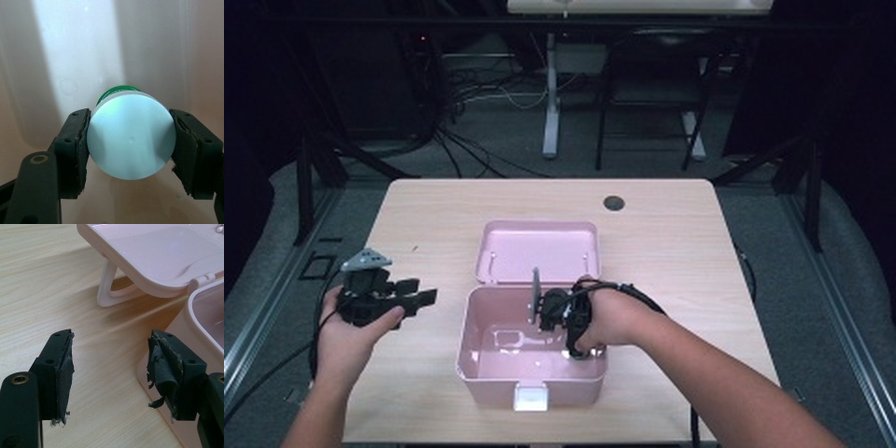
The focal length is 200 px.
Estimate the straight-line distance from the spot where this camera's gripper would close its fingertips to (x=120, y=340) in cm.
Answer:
15.7

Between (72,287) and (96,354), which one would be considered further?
(72,287)

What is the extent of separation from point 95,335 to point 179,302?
0.157 meters

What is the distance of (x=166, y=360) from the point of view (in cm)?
9.0

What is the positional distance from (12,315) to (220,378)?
0.245 metres

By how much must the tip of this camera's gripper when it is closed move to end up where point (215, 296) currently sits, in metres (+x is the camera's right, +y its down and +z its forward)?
(0.095, -0.044, 0.081)

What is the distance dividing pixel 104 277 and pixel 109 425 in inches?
6.25

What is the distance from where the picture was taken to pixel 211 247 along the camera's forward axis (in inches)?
10.21

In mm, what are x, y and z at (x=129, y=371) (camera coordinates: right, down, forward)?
(20, 43, 251)

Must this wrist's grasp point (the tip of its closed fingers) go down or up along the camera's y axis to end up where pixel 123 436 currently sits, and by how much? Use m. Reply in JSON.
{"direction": "down", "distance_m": 0.097}

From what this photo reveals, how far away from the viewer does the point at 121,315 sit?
0.958 feet

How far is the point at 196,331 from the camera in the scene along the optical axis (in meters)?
0.142

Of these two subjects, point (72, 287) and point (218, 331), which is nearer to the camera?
point (72, 287)

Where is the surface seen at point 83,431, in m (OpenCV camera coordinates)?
(-0.029, 0.097, 0.204)

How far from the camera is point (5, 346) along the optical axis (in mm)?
228

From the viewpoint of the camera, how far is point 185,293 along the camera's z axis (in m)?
0.171

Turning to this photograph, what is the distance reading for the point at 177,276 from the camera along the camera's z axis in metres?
0.203

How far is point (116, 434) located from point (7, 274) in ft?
0.844

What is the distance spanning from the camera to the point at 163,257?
0.750ft

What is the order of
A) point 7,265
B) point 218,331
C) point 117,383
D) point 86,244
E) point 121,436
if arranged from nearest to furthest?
point 121,436
point 117,383
point 7,265
point 218,331
point 86,244

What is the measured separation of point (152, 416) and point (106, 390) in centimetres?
5.8

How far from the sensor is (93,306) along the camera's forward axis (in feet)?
0.944

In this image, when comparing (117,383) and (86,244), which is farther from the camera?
(86,244)

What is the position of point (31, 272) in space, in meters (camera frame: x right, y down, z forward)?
(-0.121, -0.096, 0.293)

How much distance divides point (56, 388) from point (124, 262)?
13.6 centimetres

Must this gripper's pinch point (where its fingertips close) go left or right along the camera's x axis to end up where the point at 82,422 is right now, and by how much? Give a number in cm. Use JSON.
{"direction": "left", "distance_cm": 3.0}

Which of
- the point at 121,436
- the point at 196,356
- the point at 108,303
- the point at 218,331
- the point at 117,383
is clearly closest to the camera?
the point at 196,356
